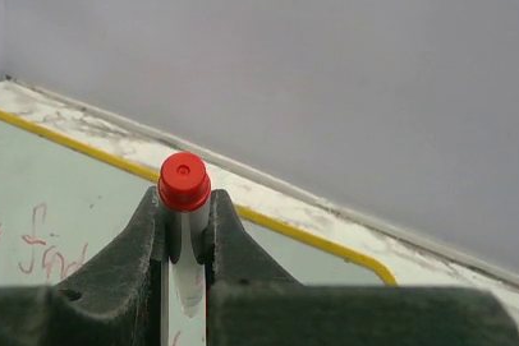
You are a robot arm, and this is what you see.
Operator: With the red marker cap at (x=183, y=184) as the goal, is the required motion of the whiteboard at (x=24, y=202) to the left or to the right in the image?
A: right
B: left
Robot: A
Operator: The red marker cap at (x=183, y=184) stays put while the whiteboard at (x=24, y=202) is moved to it. Is that move closer to the camera or farther from the camera?
A: farther
B: closer
Robot: B
